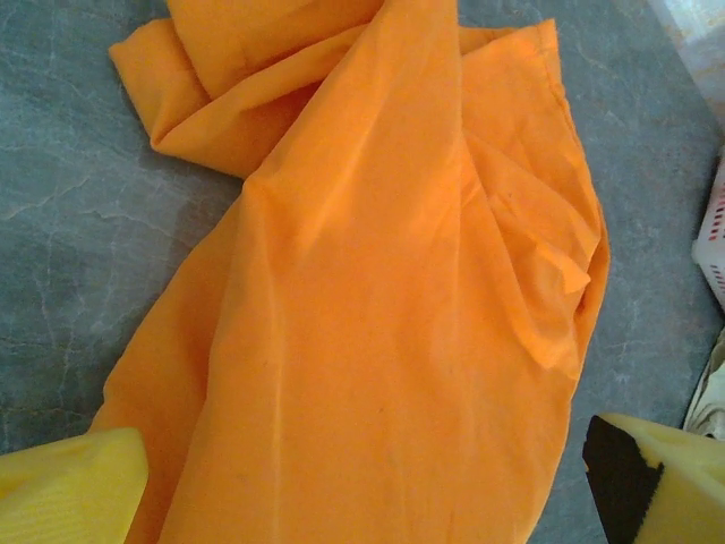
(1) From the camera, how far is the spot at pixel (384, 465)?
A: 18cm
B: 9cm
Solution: A: 18cm
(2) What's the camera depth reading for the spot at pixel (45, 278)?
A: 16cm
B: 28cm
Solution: A: 16cm
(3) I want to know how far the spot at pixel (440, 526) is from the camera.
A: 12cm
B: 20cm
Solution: B: 20cm
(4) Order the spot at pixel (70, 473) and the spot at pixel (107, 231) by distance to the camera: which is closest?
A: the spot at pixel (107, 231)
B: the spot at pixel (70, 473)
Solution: B: the spot at pixel (70, 473)
